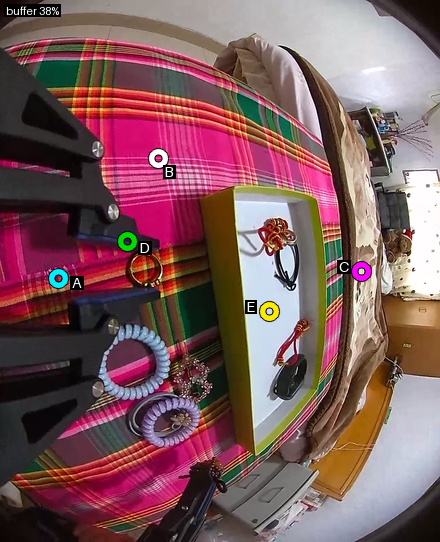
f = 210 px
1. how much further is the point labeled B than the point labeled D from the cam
3.7 cm
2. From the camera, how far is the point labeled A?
9.3 cm
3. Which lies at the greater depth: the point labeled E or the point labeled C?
the point labeled C
